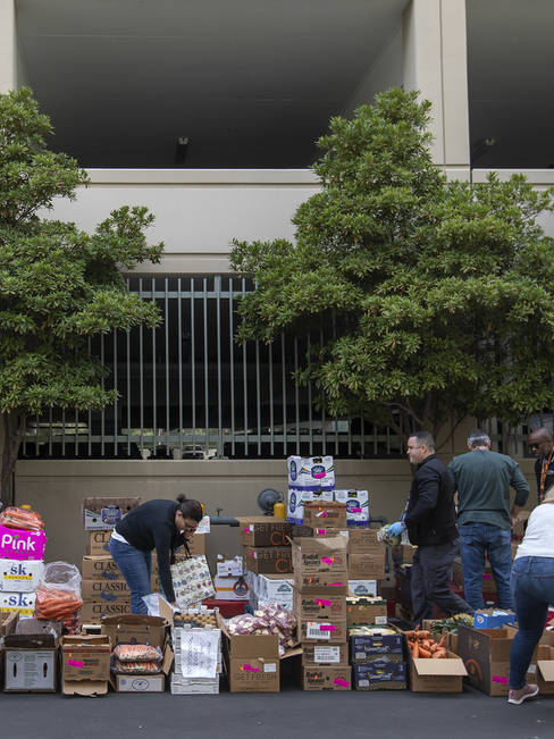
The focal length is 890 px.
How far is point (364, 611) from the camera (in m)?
7.50
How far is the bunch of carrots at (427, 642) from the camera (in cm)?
676.2
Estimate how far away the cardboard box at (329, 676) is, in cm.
666.0
